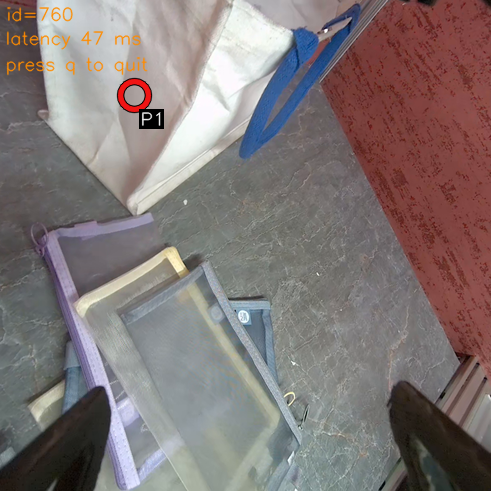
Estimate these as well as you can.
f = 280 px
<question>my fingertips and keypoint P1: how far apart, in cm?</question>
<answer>26</answer>
